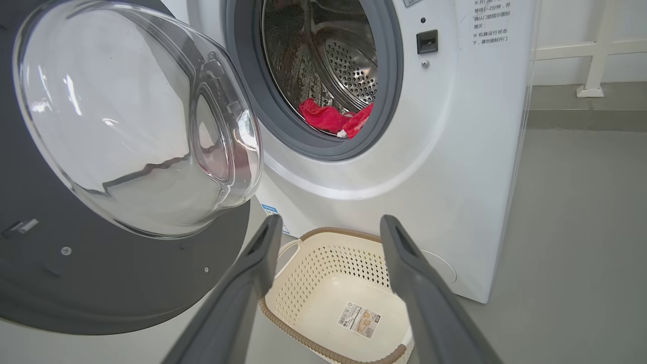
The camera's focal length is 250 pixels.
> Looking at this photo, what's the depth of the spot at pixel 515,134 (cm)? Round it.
It's roughly 26 centimeters from the lens.
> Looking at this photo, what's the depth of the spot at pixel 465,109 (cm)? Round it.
It's roughly 28 centimeters from the lens.
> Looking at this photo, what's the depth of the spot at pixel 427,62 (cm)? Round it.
It's roughly 28 centimeters from the lens.
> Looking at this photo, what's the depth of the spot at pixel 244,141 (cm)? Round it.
It's roughly 36 centimeters from the lens.
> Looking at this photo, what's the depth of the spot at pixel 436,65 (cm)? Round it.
It's roughly 28 centimeters from the lens.
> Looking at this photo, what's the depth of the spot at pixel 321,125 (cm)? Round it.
It's roughly 54 centimeters from the lens.
